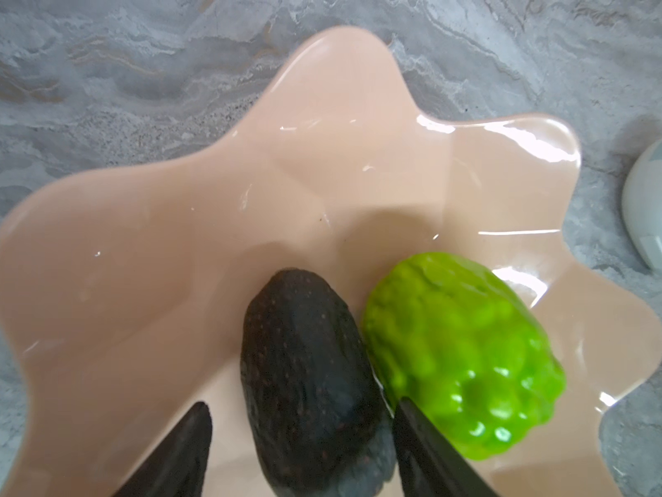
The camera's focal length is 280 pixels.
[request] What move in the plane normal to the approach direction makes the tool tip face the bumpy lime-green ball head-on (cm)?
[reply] right by 5.2 centimetres, up by 2.0 centimetres
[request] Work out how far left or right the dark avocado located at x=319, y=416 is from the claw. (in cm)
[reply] right by 0.5 centimetres
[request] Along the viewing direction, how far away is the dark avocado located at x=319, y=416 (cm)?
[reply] approx. 8.3 centimetres
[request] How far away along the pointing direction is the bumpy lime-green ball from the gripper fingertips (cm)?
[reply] approx. 0.9 centimetres
